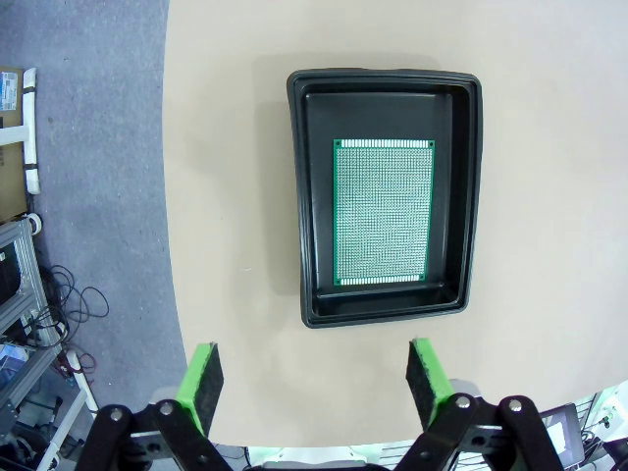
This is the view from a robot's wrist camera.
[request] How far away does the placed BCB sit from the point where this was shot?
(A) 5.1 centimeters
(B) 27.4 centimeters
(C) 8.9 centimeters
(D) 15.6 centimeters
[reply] B
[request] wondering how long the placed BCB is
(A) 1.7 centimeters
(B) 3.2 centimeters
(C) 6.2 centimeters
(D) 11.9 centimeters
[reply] D
